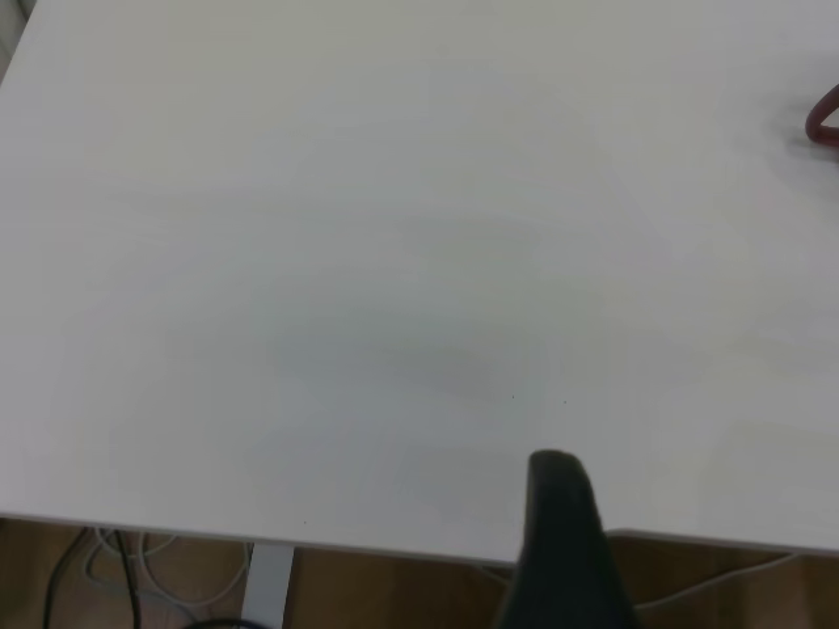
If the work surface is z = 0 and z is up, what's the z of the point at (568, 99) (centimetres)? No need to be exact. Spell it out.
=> Zero centimetres.
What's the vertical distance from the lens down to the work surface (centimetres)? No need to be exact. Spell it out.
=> Forty-six centimetres.
